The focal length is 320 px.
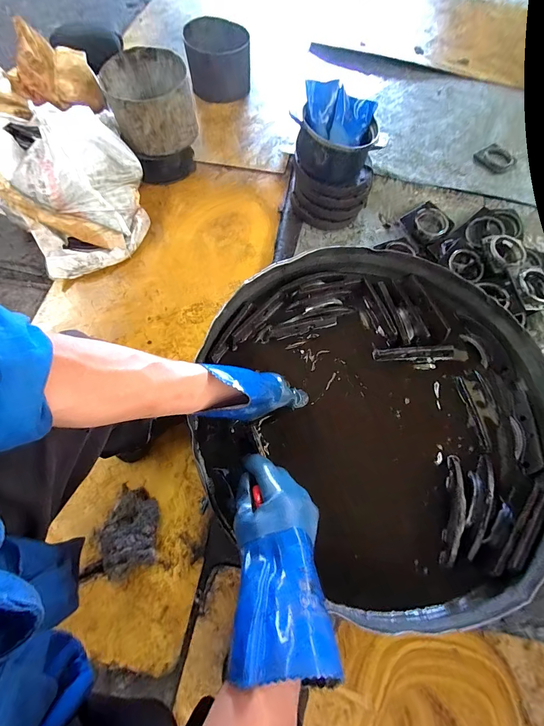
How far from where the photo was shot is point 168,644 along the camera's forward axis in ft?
2.234

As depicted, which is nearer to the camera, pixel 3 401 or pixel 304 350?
pixel 3 401

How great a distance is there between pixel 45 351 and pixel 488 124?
1.883m

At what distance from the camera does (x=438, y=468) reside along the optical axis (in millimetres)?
507

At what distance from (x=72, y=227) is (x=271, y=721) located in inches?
48.84

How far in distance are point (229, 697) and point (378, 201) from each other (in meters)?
1.338

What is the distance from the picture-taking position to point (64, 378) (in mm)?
306

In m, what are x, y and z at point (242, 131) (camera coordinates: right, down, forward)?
(-0.125, -0.988, 1.363)

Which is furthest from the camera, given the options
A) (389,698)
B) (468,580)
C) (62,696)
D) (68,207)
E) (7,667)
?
(68,207)

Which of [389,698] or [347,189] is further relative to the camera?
[347,189]

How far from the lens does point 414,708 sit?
68.3 centimetres

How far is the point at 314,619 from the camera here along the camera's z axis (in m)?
0.280

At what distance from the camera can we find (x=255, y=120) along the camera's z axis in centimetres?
138.3

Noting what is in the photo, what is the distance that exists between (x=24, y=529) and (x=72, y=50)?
133.8 cm

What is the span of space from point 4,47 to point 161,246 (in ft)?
4.605

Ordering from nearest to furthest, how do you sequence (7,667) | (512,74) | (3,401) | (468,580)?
1. (3,401)
2. (7,667)
3. (468,580)
4. (512,74)

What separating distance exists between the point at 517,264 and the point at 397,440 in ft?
2.819

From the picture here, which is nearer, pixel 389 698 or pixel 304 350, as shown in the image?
pixel 304 350

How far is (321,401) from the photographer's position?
550 mm

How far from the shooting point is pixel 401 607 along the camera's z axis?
0.439 meters

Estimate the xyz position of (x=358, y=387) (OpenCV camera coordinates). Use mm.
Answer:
(151, 43, 560)

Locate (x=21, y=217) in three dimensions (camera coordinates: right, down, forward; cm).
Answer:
(-77.5, -45.1, 99.0)

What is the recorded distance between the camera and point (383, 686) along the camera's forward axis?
27.16 inches
